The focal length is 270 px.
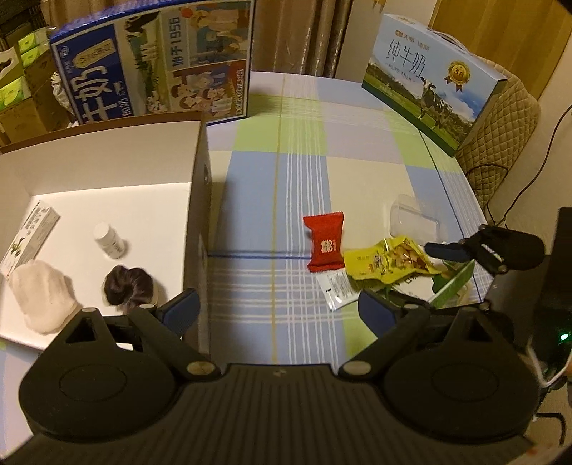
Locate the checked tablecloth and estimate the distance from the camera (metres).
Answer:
(279, 186), 0.362 metres

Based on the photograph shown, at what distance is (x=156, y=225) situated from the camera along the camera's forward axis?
307mm

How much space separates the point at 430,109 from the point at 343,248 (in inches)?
14.45

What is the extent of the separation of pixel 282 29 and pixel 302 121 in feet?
3.649

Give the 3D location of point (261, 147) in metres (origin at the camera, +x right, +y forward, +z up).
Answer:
(-0.029, 0.400, 0.122)

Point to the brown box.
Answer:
[200, 200]

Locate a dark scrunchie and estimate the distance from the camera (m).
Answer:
(129, 286), 0.233 m

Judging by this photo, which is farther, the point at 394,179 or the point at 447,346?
the point at 394,179

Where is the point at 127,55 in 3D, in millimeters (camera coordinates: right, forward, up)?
(-197, 250, 221)

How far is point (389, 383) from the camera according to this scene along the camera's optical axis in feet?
0.167

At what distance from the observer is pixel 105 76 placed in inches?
10.07

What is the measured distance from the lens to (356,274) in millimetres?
279

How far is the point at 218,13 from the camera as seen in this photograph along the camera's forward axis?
0.255m

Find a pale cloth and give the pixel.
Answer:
[43, 295]

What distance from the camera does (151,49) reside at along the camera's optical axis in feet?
0.851

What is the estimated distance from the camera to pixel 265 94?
486 mm

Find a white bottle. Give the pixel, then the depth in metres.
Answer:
(109, 240), 0.252 metres

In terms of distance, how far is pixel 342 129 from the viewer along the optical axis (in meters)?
0.450

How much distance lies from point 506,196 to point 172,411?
1.070m

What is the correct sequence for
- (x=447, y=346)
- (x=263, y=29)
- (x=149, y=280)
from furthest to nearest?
(x=263, y=29)
(x=149, y=280)
(x=447, y=346)

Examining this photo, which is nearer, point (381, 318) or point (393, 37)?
point (381, 318)

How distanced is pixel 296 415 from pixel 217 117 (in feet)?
1.445

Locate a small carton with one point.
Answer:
[30, 233]
